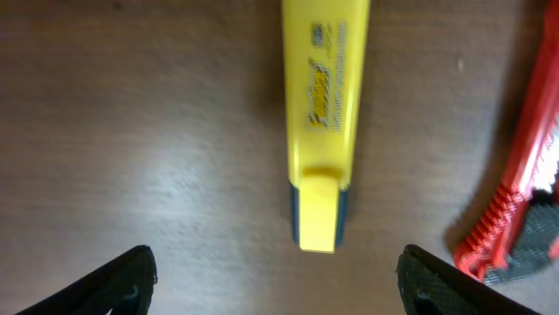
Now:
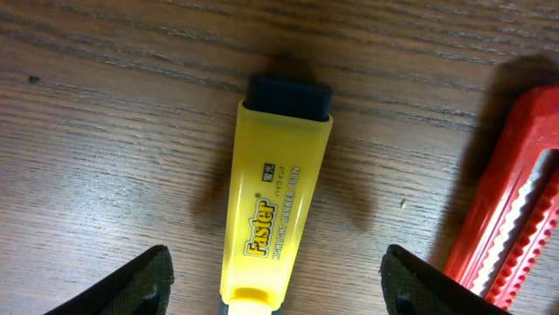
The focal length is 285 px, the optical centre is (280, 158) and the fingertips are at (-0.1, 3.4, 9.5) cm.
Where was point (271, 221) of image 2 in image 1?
[327, 89]
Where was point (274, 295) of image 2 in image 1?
[339, 171]
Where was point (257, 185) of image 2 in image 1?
[308, 49]
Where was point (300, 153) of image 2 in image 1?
[344, 6]
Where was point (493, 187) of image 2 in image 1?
out of view
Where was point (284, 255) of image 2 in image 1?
[343, 125]
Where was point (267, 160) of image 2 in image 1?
[314, 19]
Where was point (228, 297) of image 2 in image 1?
[297, 179]
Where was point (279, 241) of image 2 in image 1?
[337, 110]
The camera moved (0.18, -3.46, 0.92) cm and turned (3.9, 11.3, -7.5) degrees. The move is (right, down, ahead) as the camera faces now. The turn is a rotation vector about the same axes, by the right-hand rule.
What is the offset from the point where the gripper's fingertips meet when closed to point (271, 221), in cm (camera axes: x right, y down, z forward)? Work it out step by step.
Match in image 1: (327, 89)
Lens distortion: small
Corrected for the turn = (327, 89) rotated by (-3.9, -11.3, 7.5) degrees = (277, 113)
Disparity in y = 113 − 221 = -108 px
Pixels from centre = 113 − 158 = -45 px
Depth = (focal length × move down − pixels from centre × move ahead) / disparity = (285 × (-3.46) − (-45) × 0.92) / (-108) = (-986.1 − (-41.4)) / (-108) = -944.7 / (-108) = 8.7 cm
Right of the camera = (x − centre x) × depth / focal length = (271 − 280) × 8.7 / 285 = -0.3 cm
Down from the camera = (y − centre y) × depth / focal length = (221 − 158) × 8.7 / 285 = 1.9 cm
From the fingertips = (right, down, depth) − fingertips = (-0.3, 1.9, 8.7) − (-0.1, 3.4, 9.5) = (-0.2, -1.5, -0.8) cm
Between the fingers? maybe
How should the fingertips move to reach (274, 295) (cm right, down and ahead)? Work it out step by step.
Match in image 1: (339, 171)
Lens distortion: small
Corrected for the turn = (339, 171) rotated by (-3.9, -11.3, 7.5) degrees = (279, 194)
Disparity in y = 194 − 295 = -101 px
Pixels from centre = 194 − 158 = 36 px
Depth = (focal length × move down − pixels from centre × move ahead) / disparity = (285 × (-3.46) − 36 × 0.92) / (-101) = (-986.1 − 33.12) / (-101) = -1019.22 / (-101) = 10.1 cm
Right of the camera = (x − centre x) × depth / focal length = (274 − 280) × 10.1 / 285 = -0.2 cm
Down from the camera = (y − centre y) × depth / focal length = (295 − 158) × 10.1 / 285 = 4.9 cm
From the fingertips = (right, down, depth) − fingertips = (-0.2, 4.9, 10.1) − (-0.1, 3.4, 9.5) = (-0.1, 1.5, 0.6) cm
Between the fingers? maybe
